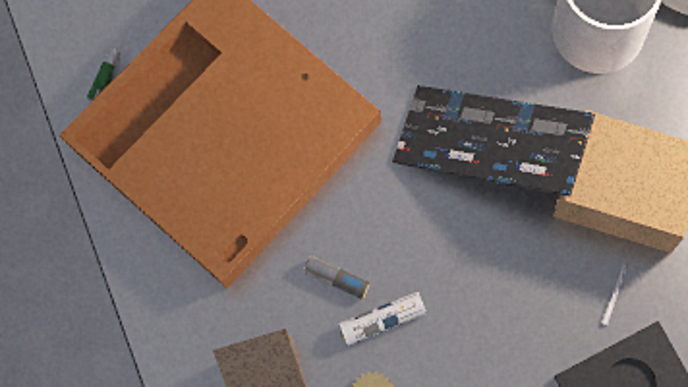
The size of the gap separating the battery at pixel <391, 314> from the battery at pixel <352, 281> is 1.1 cm.
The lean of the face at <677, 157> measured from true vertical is 90°.
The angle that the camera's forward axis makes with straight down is 14°.
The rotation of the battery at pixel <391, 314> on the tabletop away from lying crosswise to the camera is 21°.
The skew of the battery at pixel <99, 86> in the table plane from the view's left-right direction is 68°.
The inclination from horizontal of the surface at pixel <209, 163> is 0°.
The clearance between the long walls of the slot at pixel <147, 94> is 3.9 cm.
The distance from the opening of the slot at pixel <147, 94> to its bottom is 2.0 cm.
